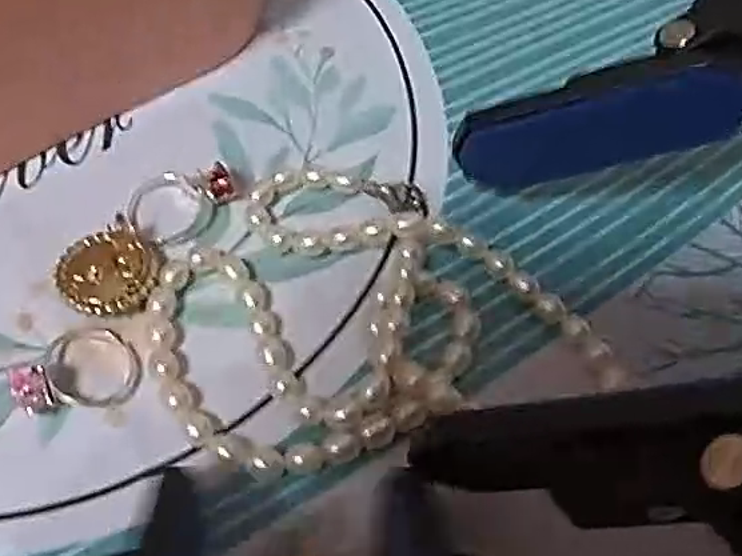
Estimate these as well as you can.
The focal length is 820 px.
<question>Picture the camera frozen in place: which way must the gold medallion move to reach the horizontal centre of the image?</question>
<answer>right</answer>
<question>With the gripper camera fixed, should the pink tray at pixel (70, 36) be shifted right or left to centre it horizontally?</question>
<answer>right</answer>
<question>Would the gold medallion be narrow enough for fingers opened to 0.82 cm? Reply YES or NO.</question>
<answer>NO</answer>
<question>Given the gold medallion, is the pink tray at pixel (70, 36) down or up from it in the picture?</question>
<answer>up</answer>
